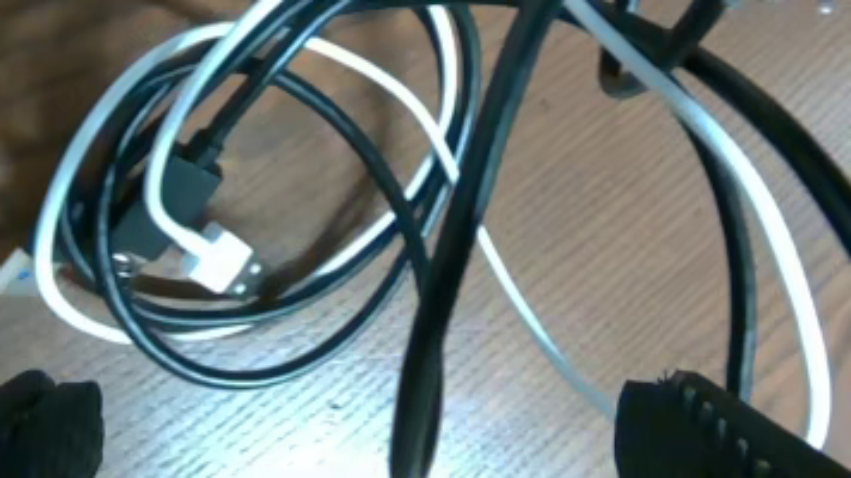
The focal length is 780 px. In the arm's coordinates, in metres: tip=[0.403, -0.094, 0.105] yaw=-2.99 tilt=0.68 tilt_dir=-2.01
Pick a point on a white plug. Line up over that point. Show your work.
White plug: pixel (223, 264)
Where the gripper would land: (179, 309)
Error right in the picture ~ 0.010 m
Error up in the picture ~ 0.012 m
Picture right, in the arm's axes = (cos(yaw), sin(yaw)) = (cos(-2.99), sin(-2.99)) = (-0.989, -0.151)
Picture up, in the arm's axes = (-sin(yaw), cos(yaw)) = (0.151, -0.989)
Move = error right * picture right + error up * picture up = 0.010 * (-0.989, -0.151) + 0.012 * (0.151, -0.989) = (-0.008, -0.013) m
Target = tip + move = (0.403, -0.094) + (-0.008, -0.013) = (0.395, -0.107) m
Distance to move = sqrt((-0.008)**2 + (-0.013)**2) = 0.015 m
Lined up already (within 0.02 m)? 0.015 < 0.02, so yes
